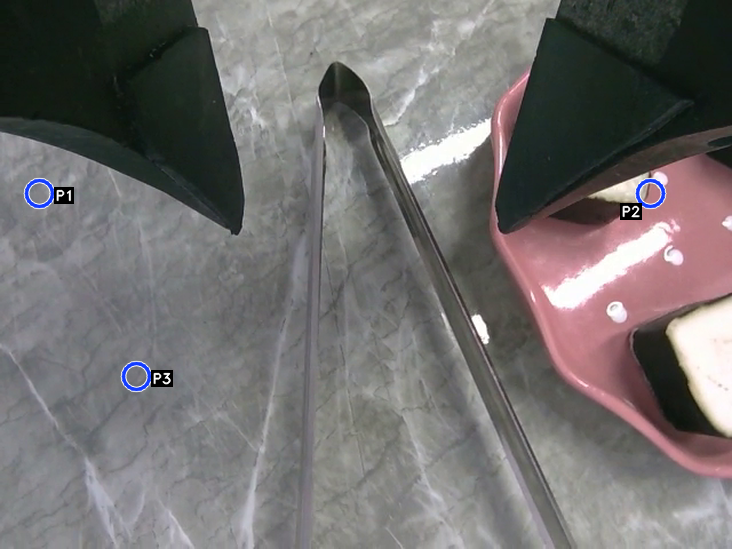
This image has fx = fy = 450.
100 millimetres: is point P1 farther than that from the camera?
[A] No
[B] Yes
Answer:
B
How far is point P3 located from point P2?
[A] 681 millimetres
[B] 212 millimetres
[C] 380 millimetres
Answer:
B
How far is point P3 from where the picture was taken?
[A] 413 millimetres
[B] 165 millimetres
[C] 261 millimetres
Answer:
B
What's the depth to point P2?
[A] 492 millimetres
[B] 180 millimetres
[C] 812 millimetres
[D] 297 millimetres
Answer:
B
